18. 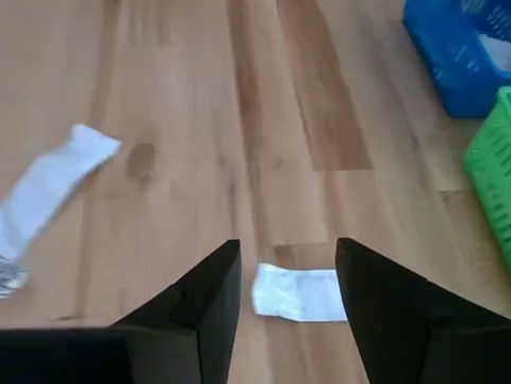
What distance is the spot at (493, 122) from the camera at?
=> Approximately 8.4 inches
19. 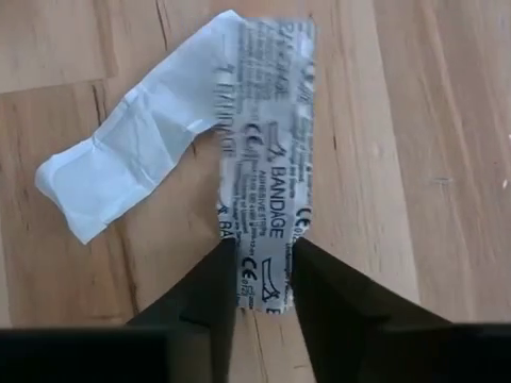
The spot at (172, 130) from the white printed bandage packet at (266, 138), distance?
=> Approximately 1.0 inches
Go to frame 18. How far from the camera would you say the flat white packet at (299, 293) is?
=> Approximately 7.4 inches
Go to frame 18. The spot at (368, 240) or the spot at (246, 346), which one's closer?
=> The spot at (246, 346)
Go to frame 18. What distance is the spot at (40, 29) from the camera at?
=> Approximately 10.0 inches
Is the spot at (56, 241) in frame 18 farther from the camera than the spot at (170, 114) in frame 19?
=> Yep
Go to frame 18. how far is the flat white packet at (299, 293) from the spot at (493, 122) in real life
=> Approximately 6.4 inches
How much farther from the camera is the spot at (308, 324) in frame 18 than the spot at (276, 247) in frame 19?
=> 3.5 inches
